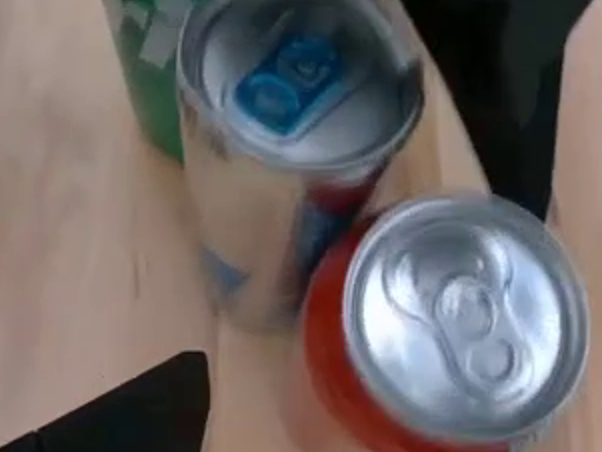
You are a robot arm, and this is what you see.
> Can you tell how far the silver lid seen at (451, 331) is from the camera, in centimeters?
Its depth is about 13.5 centimeters.
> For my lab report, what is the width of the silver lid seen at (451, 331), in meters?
0.055 meters or so.
